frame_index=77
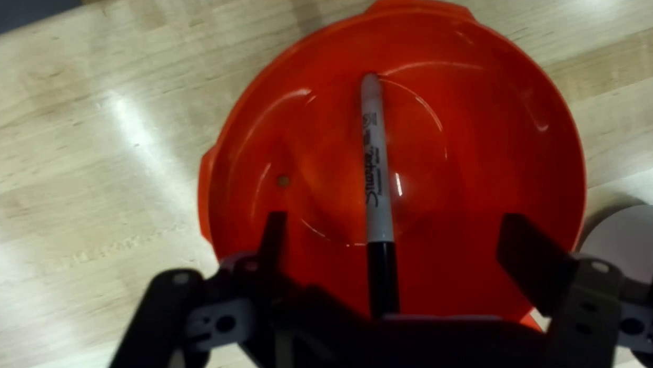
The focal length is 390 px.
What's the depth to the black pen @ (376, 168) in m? 0.175
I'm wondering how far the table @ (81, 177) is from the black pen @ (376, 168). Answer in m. 0.160
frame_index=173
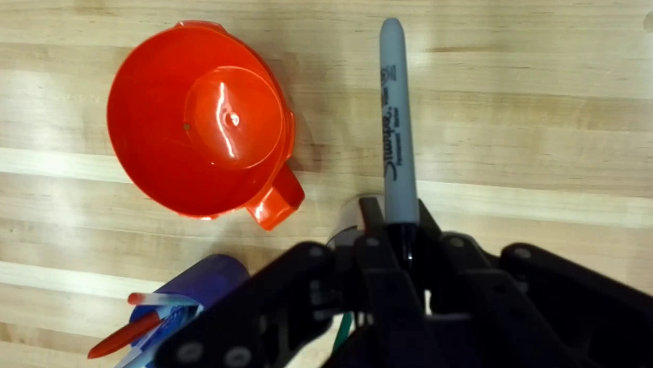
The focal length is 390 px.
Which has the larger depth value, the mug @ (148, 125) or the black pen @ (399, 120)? mug
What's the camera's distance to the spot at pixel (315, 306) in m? 0.118
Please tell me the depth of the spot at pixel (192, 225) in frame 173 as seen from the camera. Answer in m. 0.390
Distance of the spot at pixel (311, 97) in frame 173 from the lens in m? 0.342
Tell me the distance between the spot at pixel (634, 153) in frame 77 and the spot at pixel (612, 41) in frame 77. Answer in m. 0.066
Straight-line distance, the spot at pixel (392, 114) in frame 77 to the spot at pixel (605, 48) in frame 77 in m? 0.121
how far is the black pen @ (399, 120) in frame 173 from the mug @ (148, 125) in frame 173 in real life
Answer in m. 0.237
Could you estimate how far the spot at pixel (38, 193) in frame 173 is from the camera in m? 0.404
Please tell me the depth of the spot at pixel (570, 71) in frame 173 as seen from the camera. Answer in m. 0.308
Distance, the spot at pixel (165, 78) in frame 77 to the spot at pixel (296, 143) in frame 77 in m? 0.075
